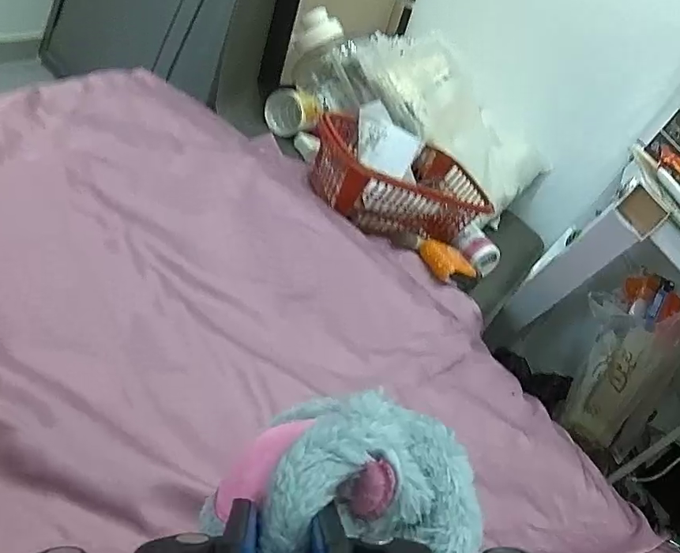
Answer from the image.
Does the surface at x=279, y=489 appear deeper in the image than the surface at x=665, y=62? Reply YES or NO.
NO
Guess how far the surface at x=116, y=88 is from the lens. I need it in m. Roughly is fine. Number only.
0.58
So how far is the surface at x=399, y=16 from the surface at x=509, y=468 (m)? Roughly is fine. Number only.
0.80
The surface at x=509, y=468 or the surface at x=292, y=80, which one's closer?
surface at x=509, y=468
